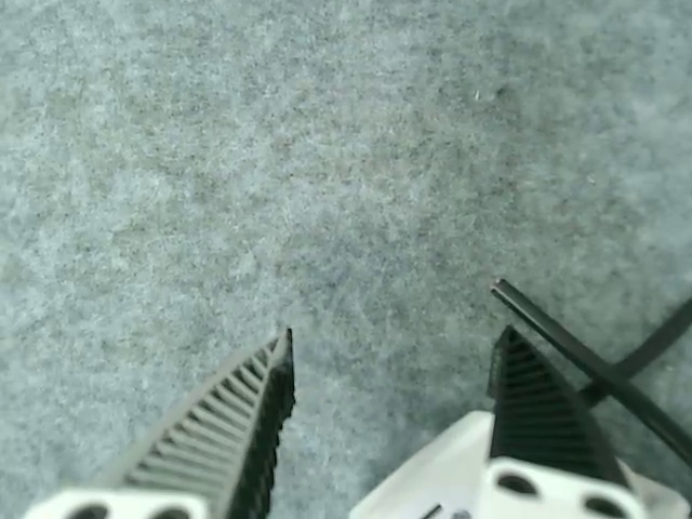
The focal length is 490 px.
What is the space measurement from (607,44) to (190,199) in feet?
0.456

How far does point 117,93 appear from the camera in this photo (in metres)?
0.165

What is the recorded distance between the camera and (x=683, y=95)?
0.481 ft

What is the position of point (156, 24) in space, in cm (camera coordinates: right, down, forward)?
(-6.4, -8.0, 16.6)

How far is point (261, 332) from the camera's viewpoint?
15.3 cm

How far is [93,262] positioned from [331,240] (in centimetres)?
7.9

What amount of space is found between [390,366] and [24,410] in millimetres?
119

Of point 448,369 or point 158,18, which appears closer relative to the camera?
point 448,369

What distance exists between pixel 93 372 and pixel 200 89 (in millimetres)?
98

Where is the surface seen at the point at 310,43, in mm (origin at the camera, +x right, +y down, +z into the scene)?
(-11, -71, 160)

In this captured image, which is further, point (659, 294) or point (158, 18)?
point (158, 18)

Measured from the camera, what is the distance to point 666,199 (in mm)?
144

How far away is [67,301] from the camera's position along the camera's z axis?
160 mm

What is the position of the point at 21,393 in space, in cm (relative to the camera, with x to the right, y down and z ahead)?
(-10.5, 4.3, 15.9)

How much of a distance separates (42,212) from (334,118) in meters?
0.103

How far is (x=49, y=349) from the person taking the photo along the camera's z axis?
0.159 m

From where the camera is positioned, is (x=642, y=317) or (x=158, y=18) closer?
(x=642, y=317)

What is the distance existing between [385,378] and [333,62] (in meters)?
0.102

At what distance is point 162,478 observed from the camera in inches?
3.13

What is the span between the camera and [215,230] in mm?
157

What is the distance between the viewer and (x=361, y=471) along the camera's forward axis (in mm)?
146
